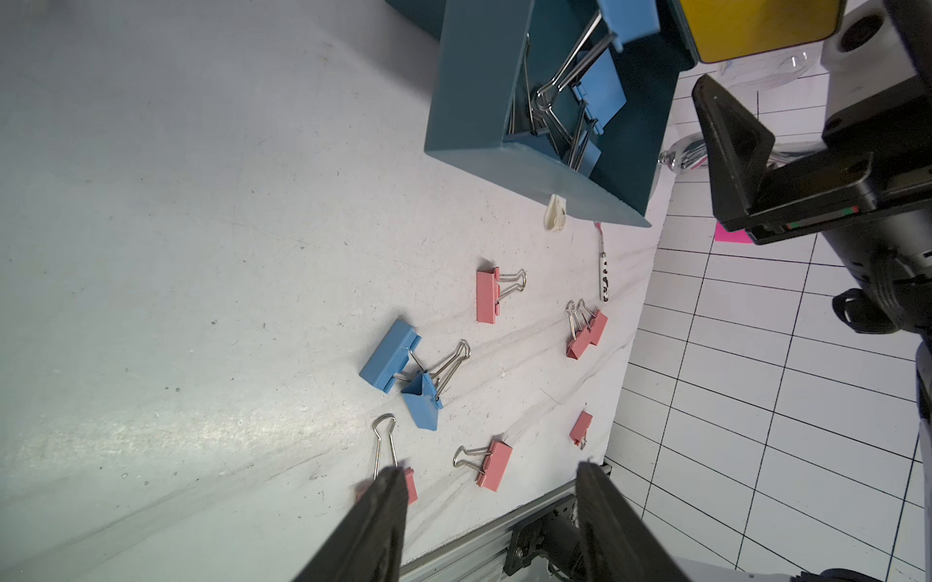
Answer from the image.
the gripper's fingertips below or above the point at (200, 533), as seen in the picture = Above.
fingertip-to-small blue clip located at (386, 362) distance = 177 mm.
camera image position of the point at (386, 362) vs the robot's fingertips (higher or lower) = Higher.
